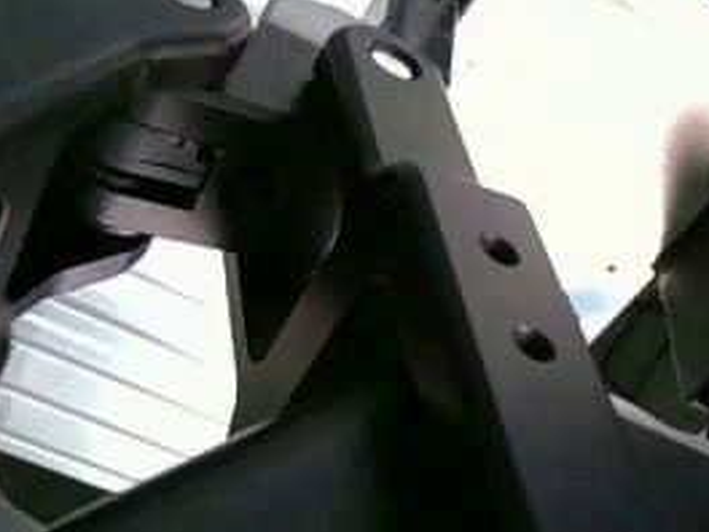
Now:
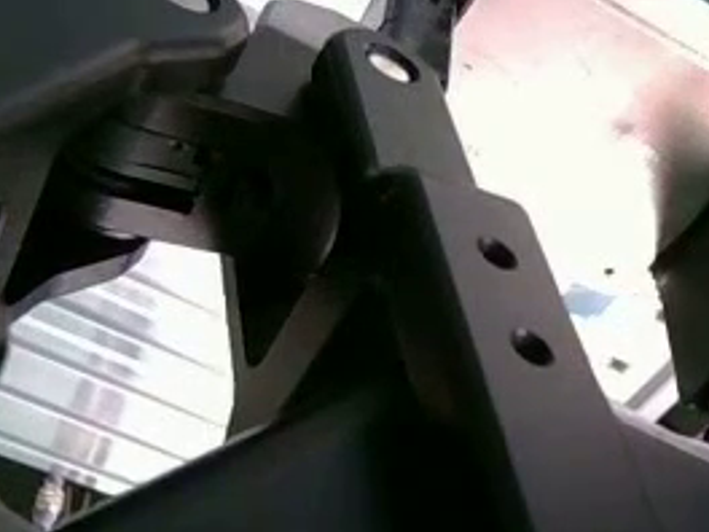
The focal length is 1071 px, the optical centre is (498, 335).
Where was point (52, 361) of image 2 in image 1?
out of view
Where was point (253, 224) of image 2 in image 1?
on the gripper
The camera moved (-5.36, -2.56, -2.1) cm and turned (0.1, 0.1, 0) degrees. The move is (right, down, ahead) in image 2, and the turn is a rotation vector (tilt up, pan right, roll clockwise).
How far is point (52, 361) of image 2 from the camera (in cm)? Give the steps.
Same point in image 1: out of view, so can't triangulate
Depth by eye ≈ 56.4 cm
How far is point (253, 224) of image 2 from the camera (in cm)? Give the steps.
Same point in image 1: it moves with the camera, so can't triangulate
Depth by eye ≈ 11.5 cm
